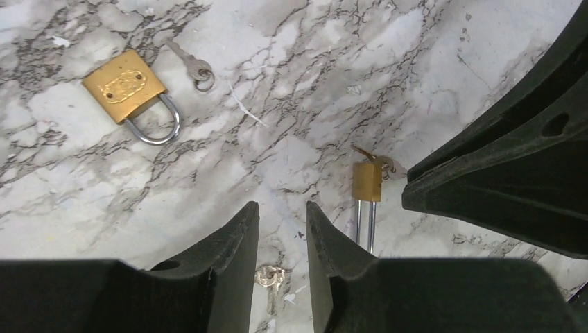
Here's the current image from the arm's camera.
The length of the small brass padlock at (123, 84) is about 2.3 inches.
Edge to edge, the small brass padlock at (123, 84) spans 1.4 inches.
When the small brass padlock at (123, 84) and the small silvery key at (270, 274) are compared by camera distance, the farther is the small silvery key.
